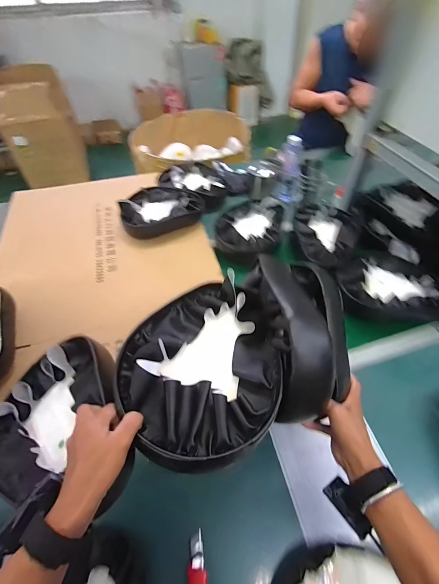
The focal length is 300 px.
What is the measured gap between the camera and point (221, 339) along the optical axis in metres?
0.466

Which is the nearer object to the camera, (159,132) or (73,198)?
(73,198)

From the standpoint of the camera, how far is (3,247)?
1.015 metres

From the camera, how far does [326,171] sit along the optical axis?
154.8cm

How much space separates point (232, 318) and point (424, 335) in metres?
0.588

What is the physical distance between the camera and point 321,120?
59.19 inches

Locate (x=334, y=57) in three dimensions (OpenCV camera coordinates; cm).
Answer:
(51.0, -103.5, 133.9)

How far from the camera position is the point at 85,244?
109.7 cm

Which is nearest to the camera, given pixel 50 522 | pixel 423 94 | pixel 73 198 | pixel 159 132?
pixel 50 522

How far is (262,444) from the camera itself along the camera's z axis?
0.611 metres

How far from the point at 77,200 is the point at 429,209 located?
1.189 meters

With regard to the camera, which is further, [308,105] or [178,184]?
[308,105]

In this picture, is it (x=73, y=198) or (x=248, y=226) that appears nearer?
(x=248, y=226)

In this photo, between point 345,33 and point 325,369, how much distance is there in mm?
1553

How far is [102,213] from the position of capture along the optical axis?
46.05 inches

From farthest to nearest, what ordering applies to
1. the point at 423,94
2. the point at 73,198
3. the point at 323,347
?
the point at 73,198 → the point at 423,94 → the point at 323,347

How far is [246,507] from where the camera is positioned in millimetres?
570

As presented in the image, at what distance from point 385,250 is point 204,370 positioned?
0.771 m

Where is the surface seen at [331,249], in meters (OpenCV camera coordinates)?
(0.344, -0.130, 0.913)

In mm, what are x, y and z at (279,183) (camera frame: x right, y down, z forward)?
(236, -424, 1179)

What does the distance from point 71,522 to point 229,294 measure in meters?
0.338

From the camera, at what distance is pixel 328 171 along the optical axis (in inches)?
60.72

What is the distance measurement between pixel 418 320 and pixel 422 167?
421mm
